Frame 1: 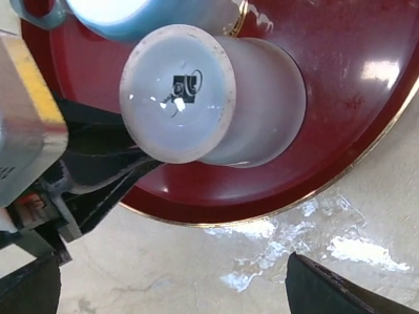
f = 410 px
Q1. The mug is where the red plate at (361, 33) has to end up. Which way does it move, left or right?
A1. left

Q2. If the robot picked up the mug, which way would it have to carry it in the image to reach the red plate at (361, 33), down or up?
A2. up

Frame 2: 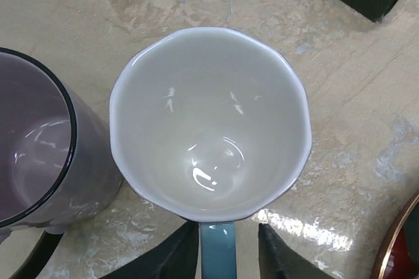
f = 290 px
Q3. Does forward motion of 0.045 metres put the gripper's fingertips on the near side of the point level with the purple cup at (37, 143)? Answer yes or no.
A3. yes

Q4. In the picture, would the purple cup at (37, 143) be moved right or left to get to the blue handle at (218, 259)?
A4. right

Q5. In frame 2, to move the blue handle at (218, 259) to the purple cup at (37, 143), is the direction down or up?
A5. up

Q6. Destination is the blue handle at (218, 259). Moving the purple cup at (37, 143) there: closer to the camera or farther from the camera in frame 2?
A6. closer

